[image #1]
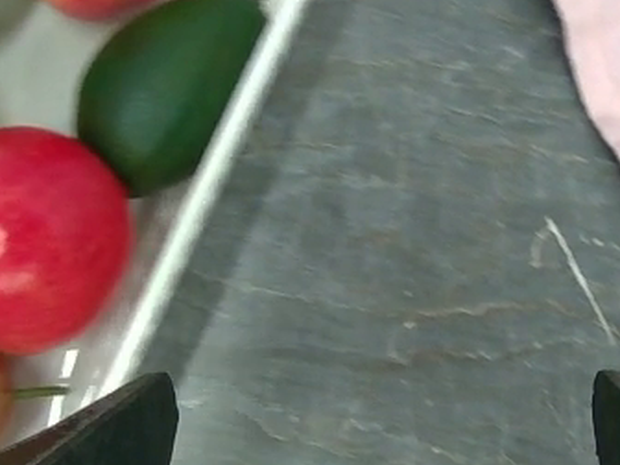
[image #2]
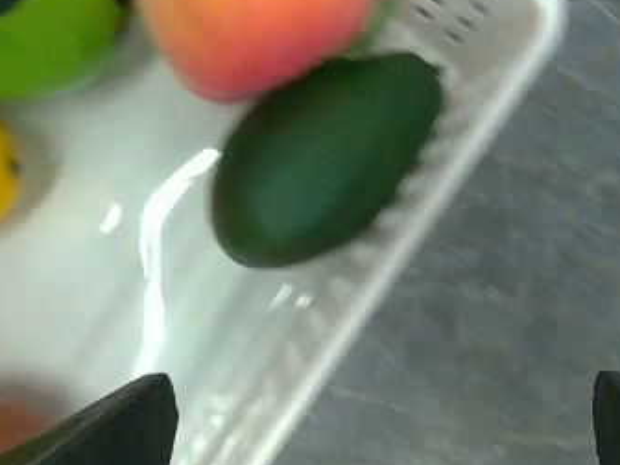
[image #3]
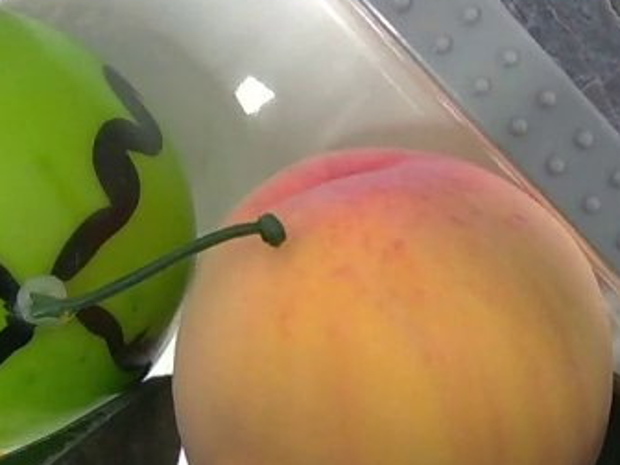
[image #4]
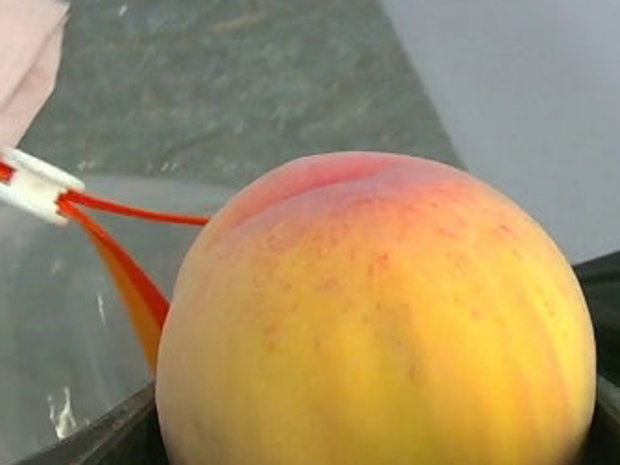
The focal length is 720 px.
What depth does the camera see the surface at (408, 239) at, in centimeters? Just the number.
10.1

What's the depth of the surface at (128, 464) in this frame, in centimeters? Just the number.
10.7

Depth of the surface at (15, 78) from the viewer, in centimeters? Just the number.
43.2

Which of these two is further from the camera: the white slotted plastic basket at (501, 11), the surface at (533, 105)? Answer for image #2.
surface at (533, 105)

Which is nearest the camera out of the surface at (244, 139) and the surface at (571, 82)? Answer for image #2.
surface at (244, 139)

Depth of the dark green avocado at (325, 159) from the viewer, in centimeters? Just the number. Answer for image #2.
23.9

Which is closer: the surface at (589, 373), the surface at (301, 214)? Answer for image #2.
surface at (301, 214)

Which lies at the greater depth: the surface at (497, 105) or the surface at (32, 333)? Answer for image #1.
surface at (497, 105)

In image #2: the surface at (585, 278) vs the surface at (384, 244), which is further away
surface at (585, 278)

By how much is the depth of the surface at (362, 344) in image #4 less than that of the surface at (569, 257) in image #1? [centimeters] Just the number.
24.2

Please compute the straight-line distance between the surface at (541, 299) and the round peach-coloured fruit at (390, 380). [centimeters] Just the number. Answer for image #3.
2.5

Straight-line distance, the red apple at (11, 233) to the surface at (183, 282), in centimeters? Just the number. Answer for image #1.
9.1

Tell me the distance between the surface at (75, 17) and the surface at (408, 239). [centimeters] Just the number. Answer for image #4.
47.7

